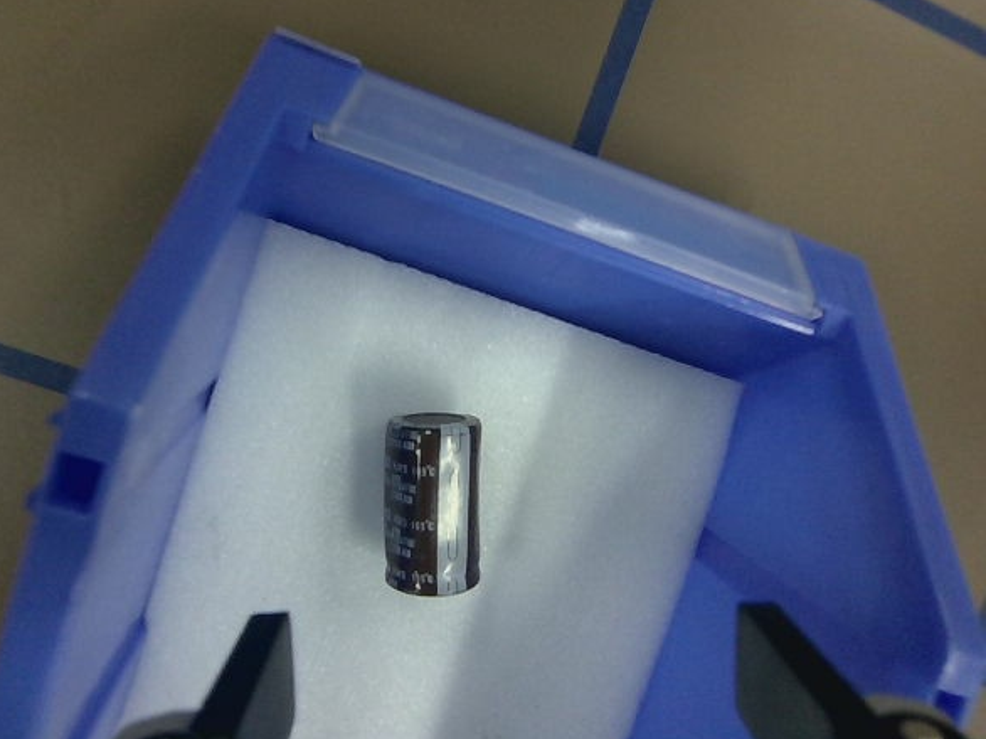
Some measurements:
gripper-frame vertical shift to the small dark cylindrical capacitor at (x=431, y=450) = Up 0.8 inches.
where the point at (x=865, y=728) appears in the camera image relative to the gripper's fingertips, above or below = Below.
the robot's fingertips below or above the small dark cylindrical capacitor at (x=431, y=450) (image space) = Below.
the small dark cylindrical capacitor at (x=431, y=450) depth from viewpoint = 8.9 inches.
